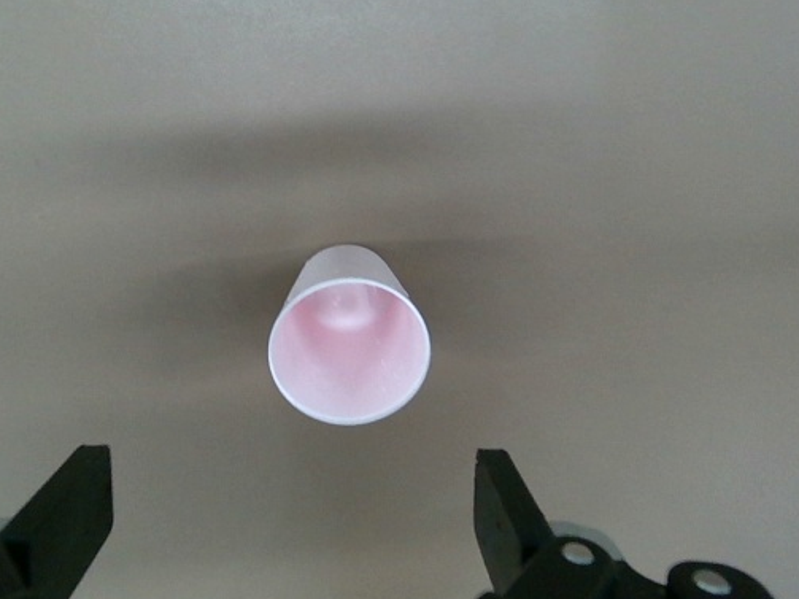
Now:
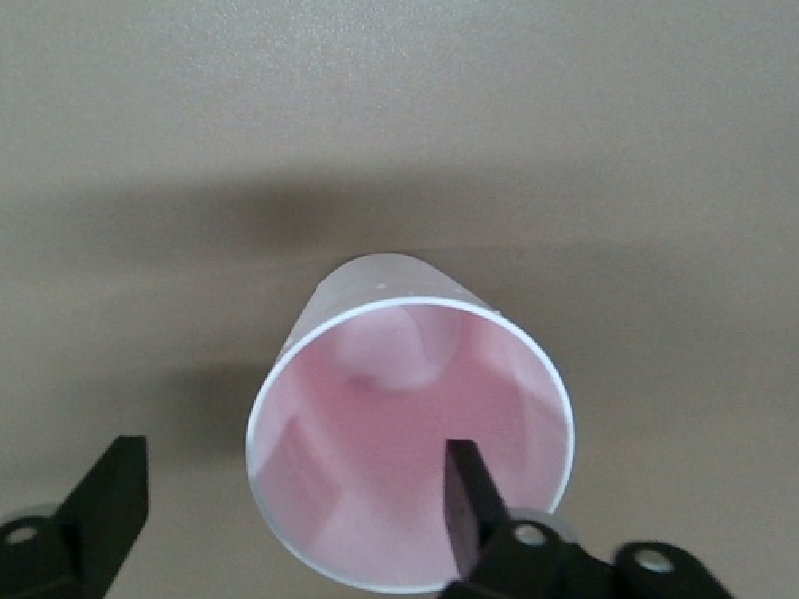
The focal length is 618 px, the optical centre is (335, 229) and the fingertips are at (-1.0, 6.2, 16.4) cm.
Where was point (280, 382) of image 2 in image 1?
[285, 318]
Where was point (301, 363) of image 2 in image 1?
[298, 304]
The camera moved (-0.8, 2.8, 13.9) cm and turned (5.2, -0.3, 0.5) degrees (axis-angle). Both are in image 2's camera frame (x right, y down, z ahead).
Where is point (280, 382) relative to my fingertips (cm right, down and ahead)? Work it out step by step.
Match in image 1: (285, 318)
Lens distortion: small
Corrected for the turn = (285, 318) rotated by (-5.2, 0.3, -0.5) degrees = (288, 377)
Disparity in x = 288 − 280 = 8 px, too small to triangulate
Depth by eye ≈ 16.8 cm
Right of the camera = (x − centre x) × depth ÷ focal length = (280 − 335) × 16.8 ÷ 618 = -1.5 cm
Down from the camera = (y − centre y) × depth ÷ focal length = (382 − 229) × 16.8 ÷ 618 = 4.2 cm
Offset = (right, down, depth) − fingertips = (-1.5, 4.2, 16.8) − (-1.0, 6.2, 16.4) = (-0.5, -2.0, 0.4) cm
Between the fingers? no
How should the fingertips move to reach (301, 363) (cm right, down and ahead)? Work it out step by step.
Match in image 1: (298, 304)
Lens distortion: small
Corrected for the turn = (298, 304) rotated by (-5.2, 0.3, -0.5) degrees = (302, 362)
Disparity in x = 302 − 301 = 1 px, too small to triangulate
Depth by eye ≈ 20.3 cm
Right of the camera = (x − centre x) × depth ÷ focal length = (301 − 335) × 20.3 ÷ 618 = -1.1 cm
Down from the camera = (y − centre y) × depth ÷ focal length = (363 − 229) × 20.3 ÷ 618 = 4.4 cm
Offset = (right, down, depth) − fingertips = (-1.1, 4.4, 20.3) − (-1.0, 6.2, 16.4) = (-0.1, -1.8, 3.9) cm
Between the fingers? no
